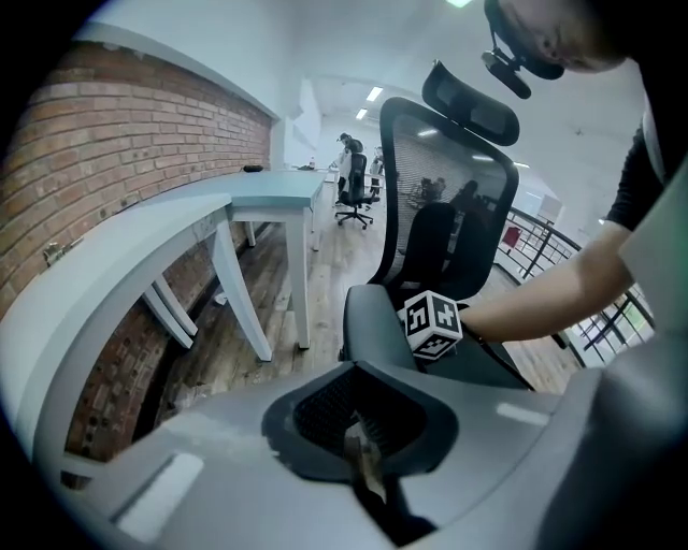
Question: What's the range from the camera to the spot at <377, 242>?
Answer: Maybe 82.7 inches.

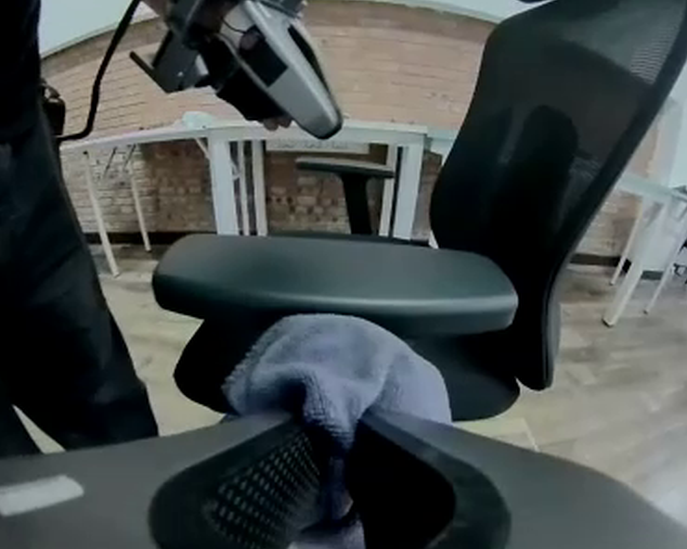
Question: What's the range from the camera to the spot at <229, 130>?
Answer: Maybe 36.4 inches.

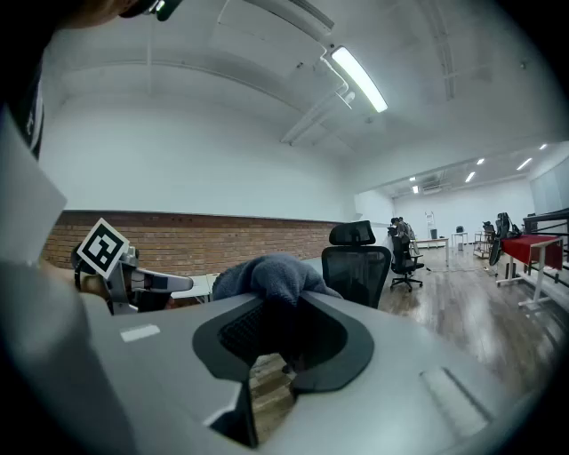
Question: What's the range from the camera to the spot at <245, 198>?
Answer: Maybe 65.4 inches.

